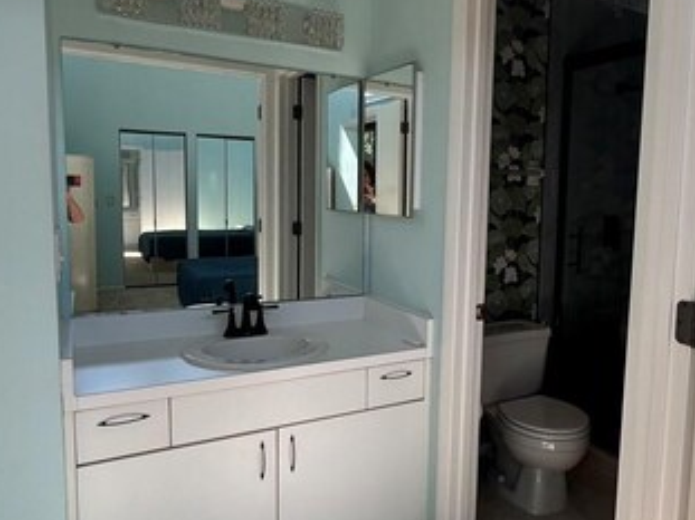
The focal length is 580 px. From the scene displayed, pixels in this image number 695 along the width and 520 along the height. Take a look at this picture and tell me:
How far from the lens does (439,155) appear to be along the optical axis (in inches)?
79.9

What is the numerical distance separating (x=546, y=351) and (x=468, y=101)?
152 centimetres

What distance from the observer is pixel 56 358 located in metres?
1.62

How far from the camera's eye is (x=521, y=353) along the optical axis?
9.08ft

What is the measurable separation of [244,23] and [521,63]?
4.70ft

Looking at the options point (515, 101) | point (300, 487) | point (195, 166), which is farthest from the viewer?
point (515, 101)

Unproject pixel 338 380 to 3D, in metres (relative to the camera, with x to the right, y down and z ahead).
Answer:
(-0.01, 0.40, 1.98)

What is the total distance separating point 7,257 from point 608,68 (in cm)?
280

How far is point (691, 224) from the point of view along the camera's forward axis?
1047mm

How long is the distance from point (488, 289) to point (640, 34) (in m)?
1.60

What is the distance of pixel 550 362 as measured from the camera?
3.07m

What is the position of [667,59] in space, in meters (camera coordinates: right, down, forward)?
(0.64, -0.40, 1.06)

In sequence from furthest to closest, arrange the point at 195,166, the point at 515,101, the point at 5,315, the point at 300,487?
the point at 515,101 > the point at 195,166 > the point at 300,487 > the point at 5,315

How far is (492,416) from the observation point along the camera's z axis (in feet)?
8.45

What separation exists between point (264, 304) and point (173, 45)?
3.31 ft

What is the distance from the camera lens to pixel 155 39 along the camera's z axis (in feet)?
7.14

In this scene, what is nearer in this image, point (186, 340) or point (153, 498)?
point (153, 498)

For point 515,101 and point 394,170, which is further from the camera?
point 515,101

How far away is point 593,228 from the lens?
314 centimetres

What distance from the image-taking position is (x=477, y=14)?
1.83 meters

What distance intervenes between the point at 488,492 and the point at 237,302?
142 centimetres

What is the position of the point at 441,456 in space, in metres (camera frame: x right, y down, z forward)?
(0.36, 0.70, 2.08)

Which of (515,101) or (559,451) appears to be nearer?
(559,451)
